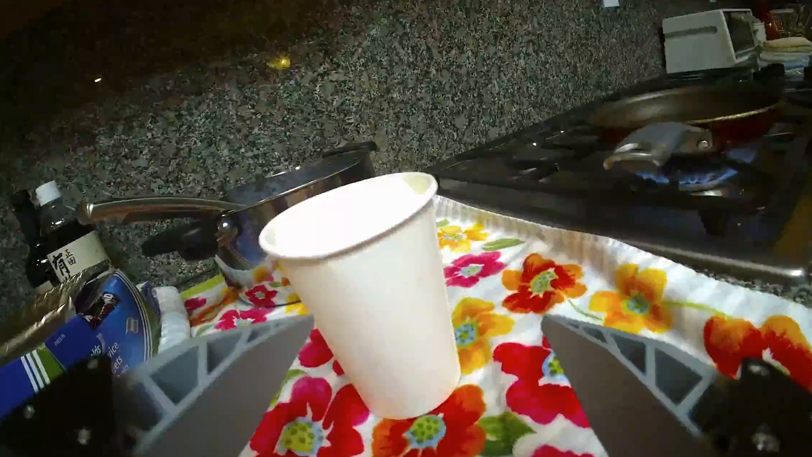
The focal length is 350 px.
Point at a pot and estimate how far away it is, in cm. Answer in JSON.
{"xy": [225, 227], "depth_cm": 28.2}
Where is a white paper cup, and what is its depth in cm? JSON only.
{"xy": [357, 247], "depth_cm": 12.3}
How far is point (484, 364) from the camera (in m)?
0.191
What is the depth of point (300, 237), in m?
0.171
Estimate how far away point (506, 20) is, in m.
0.696
